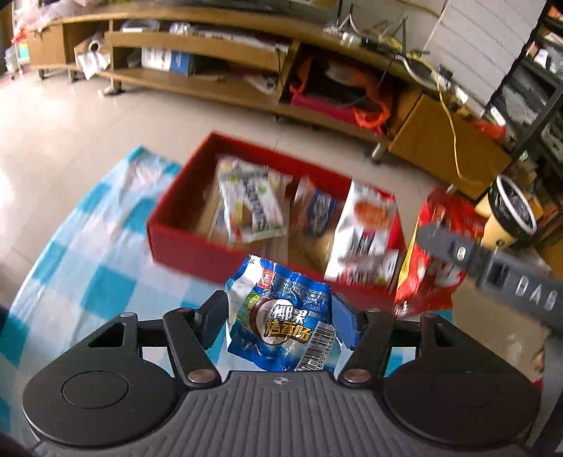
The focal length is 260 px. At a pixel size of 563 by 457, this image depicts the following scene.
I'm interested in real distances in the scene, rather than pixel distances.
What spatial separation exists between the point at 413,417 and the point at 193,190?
31.9 centimetres

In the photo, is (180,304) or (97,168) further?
(97,168)

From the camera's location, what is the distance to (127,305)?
237 millimetres

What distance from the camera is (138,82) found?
730 mm

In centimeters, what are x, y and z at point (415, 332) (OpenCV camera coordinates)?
(5.1, 3.6, 8.6)

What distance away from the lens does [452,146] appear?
68.4 centimetres

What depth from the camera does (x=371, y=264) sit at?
0.886ft

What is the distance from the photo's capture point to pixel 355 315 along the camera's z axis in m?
0.108

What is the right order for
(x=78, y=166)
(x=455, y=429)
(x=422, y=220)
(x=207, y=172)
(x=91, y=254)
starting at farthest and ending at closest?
(x=78, y=166) > (x=207, y=172) > (x=91, y=254) > (x=422, y=220) > (x=455, y=429)

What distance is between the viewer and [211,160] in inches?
13.62

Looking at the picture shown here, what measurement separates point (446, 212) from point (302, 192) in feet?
0.756

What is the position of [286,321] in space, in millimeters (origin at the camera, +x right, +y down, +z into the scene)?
(3, 44, 135)

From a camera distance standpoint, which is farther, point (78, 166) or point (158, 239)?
point (78, 166)

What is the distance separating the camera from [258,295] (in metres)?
0.141

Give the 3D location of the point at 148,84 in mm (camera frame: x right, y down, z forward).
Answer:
(-468, -543, 731)

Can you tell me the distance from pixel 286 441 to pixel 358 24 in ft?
3.816

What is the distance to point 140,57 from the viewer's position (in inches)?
29.26

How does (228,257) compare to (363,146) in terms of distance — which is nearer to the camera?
(228,257)

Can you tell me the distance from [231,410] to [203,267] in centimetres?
21.6

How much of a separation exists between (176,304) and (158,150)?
631mm

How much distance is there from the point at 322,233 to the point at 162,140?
665mm

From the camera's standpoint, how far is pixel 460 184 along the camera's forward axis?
783 mm

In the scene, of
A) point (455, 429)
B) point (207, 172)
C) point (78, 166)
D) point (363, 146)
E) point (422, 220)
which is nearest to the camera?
point (455, 429)
